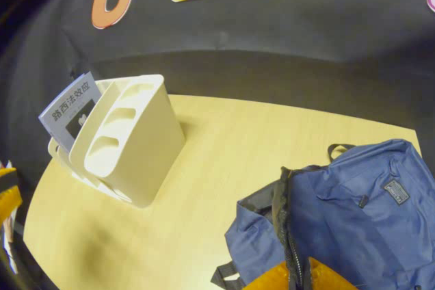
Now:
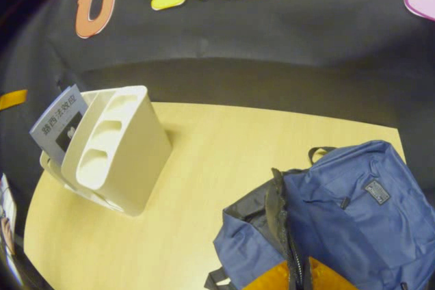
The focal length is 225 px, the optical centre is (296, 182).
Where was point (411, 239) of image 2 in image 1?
[428, 241]
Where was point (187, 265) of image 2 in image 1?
[194, 259]
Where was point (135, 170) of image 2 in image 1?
[147, 160]
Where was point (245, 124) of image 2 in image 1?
[262, 119]
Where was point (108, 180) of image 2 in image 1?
[117, 168]
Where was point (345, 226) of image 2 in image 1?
[362, 226]
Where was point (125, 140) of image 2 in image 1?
[138, 128]
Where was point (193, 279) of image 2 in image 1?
[199, 273]
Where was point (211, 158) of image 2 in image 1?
[226, 151]
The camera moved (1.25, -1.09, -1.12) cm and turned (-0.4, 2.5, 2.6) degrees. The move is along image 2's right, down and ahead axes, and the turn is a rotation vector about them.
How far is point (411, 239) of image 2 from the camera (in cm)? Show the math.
In image 1: (428, 241)
Lens distortion: too large to triangulate
Estimated depth ≈ 34.2 cm
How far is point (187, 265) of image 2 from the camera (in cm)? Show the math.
In image 1: (194, 259)
Lens distortion: too large to triangulate
Estimated depth ≈ 35.2 cm
